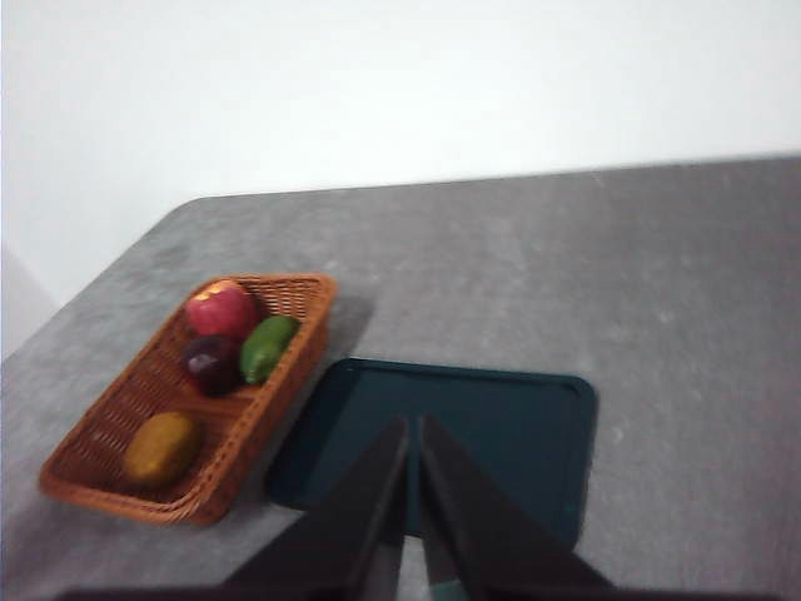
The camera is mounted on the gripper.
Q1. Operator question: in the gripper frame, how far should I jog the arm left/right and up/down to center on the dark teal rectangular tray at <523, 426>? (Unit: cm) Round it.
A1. right: 9 and down: 20

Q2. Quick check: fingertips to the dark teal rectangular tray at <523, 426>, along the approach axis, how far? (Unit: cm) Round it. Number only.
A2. 30

